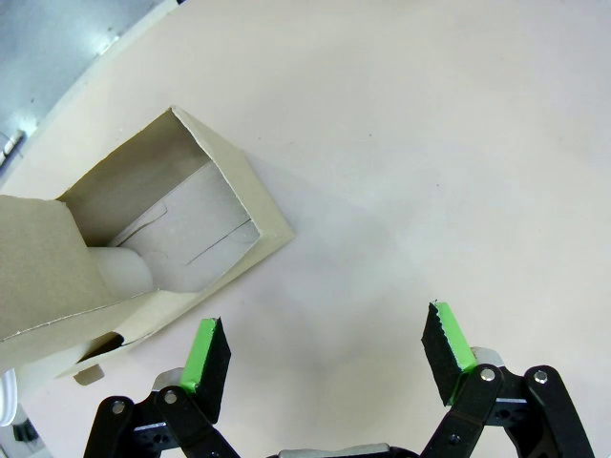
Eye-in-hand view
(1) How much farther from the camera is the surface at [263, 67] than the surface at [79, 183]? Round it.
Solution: About 3 inches
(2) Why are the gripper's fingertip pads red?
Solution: The pads on the gripper's fingertips are bright green and black, not red.
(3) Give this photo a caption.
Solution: A robotic gripper hovers over a pale surface beside an open cardboard box.
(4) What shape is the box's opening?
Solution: Roughly rectangular
